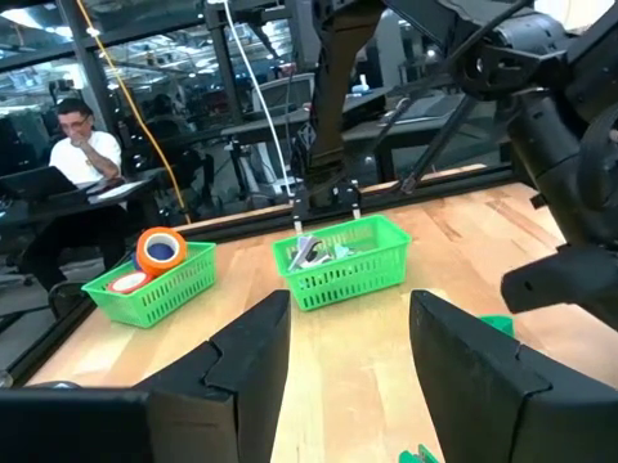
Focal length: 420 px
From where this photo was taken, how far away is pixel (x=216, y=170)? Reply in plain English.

Relative to the camera, pixel (x=216, y=170) sits at a depth of 311.9 cm.

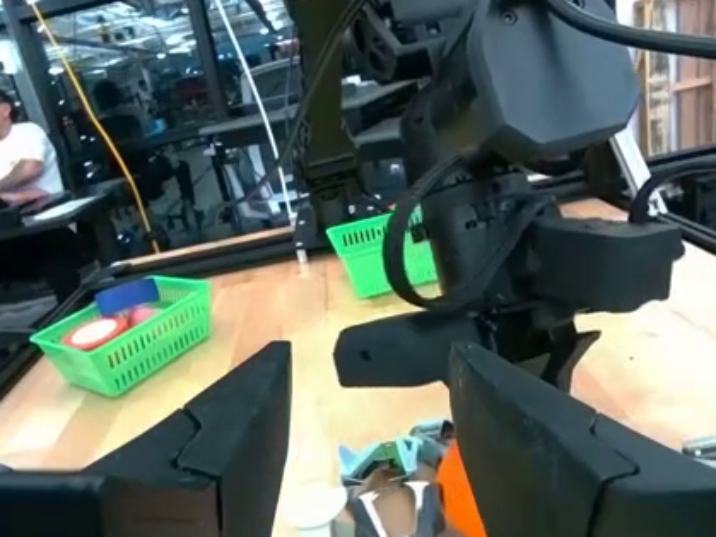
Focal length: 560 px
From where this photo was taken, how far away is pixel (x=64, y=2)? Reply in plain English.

Relative to the camera, pixel (x=64, y=2) sits at a depth of 282.4 cm.

